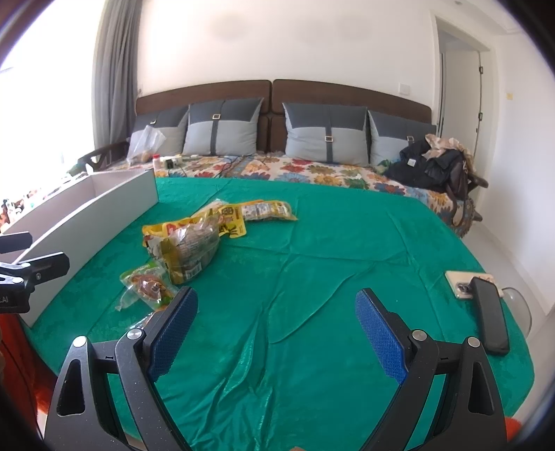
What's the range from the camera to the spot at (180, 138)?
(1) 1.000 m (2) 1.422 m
(2)
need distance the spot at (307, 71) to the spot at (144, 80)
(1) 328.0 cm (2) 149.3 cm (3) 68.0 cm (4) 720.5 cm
(2)
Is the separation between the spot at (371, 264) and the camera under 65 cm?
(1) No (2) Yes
(2)
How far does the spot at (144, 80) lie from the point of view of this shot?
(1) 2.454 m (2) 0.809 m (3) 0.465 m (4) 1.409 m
(4)
